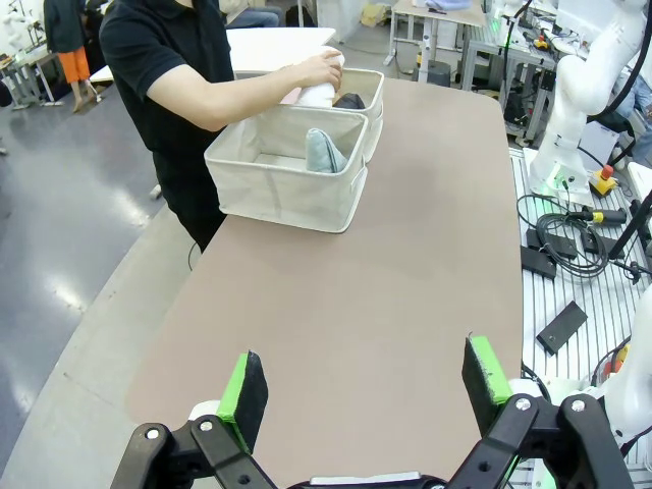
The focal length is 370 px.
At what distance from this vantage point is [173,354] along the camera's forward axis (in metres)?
0.551

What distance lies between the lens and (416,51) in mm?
3432

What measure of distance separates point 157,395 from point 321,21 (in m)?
4.030

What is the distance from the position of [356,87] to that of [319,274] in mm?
545

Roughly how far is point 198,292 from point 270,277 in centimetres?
13.2

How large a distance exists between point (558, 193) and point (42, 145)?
13.050ft

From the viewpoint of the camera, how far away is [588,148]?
1926mm

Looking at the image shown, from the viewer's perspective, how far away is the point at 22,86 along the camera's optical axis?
319.1cm

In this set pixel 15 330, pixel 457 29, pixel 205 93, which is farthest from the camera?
pixel 457 29

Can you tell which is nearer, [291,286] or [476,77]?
[291,286]

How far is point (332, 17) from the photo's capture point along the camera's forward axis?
11.174 feet

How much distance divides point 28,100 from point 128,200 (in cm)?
333.1

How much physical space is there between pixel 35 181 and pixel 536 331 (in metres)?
3.412

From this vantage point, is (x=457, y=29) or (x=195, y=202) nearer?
(x=195, y=202)

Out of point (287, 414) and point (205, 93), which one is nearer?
point (287, 414)

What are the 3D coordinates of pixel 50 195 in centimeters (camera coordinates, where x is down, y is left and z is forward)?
(-40.9, 207.0, 224.2)

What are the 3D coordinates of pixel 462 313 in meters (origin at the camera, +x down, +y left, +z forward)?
(0.108, -0.232, 0.585)

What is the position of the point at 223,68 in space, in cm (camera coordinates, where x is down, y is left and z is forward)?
(-44.0, 24.4, 80.7)

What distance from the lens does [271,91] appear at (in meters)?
0.673

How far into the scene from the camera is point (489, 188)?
0.780 metres

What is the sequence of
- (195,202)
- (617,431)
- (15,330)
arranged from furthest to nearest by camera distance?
1. (15,330)
2. (195,202)
3. (617,431)

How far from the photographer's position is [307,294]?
62.0 centimetres

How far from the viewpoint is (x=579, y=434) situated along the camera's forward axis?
70 mm
